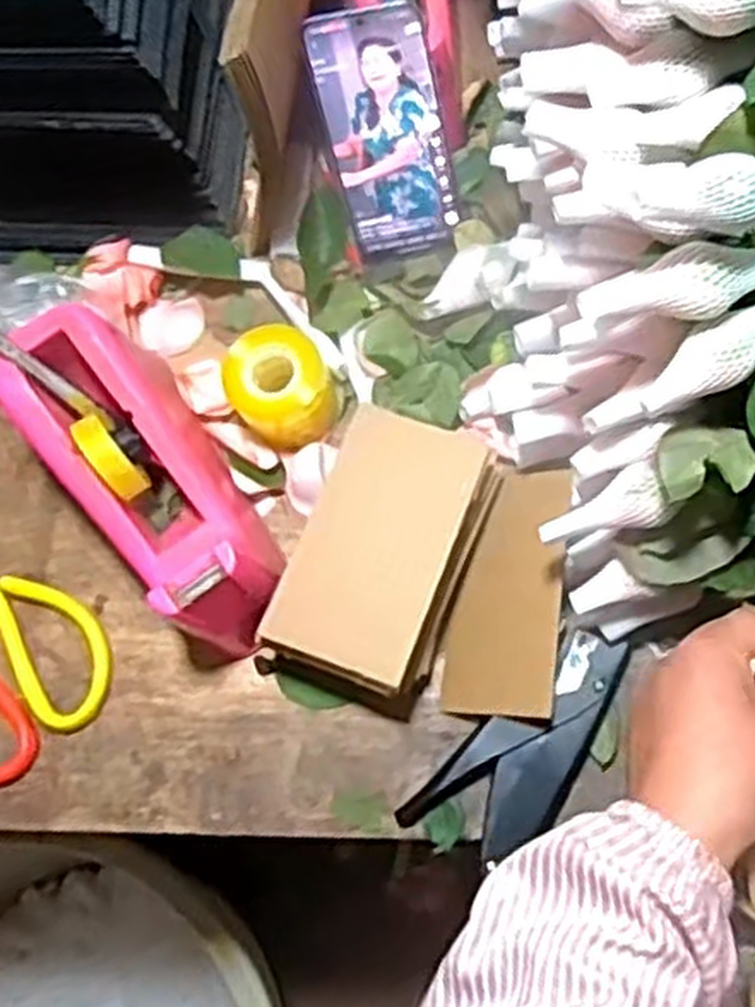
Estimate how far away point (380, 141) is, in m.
0.636
